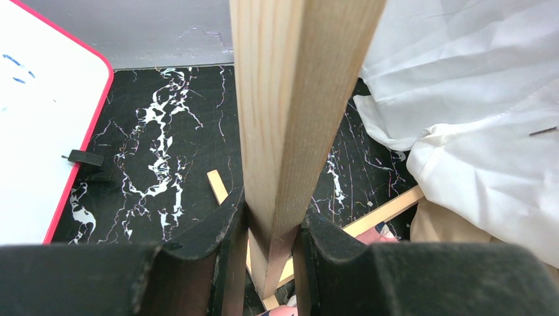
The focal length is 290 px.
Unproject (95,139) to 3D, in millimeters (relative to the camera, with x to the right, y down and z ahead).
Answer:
(-228, -27, 360)

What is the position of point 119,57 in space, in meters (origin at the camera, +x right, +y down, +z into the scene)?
(-0.238, -0.159, 0.433)

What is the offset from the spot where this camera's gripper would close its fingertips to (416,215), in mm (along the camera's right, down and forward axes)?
(153, 40, 150)

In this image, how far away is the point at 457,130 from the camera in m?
0.278

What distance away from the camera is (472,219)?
27.1 centimetres

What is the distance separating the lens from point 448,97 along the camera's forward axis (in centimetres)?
31.0

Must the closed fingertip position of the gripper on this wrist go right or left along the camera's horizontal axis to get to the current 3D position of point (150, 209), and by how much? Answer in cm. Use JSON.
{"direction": "left", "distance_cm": 13.6}

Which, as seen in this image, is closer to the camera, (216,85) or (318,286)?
(318,286)

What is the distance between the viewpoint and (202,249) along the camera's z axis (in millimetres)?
73

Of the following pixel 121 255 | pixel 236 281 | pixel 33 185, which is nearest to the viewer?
pixel 121 255

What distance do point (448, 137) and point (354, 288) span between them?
0.958ft

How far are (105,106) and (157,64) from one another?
4.07 inches

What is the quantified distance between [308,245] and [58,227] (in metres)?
0.326

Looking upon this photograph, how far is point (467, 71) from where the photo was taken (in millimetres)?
294

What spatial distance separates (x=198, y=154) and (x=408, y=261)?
34.7 cm

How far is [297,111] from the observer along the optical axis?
0.056 meters

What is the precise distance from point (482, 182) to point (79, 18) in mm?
523

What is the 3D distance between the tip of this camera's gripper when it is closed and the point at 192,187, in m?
0.209

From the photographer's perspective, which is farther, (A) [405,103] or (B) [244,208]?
(A) [405,103]

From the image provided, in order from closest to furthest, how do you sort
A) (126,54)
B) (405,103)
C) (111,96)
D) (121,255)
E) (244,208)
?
(121,255) → (244,208) → (405,103) → (111,96) → (126,54)

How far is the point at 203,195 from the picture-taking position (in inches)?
13.05

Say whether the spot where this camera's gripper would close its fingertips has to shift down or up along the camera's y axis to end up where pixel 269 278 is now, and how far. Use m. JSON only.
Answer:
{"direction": "down", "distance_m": 0.050}

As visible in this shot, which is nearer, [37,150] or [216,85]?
[37,150]

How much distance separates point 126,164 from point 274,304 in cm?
23.7

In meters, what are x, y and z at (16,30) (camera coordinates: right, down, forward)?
(-0.261, -0.132, 0.285)

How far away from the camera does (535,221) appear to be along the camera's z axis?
0.773 feet

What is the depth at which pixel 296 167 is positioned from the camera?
0.073m
